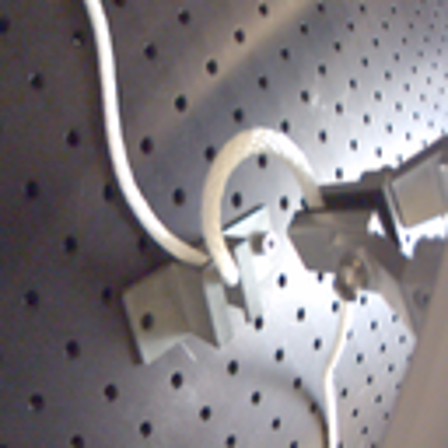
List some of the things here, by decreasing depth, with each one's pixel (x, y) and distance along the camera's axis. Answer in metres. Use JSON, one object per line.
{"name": "gray metal bracket", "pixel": [176, 302], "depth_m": 0.178}
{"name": "white cable", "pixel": [106, 64], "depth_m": 0.151}

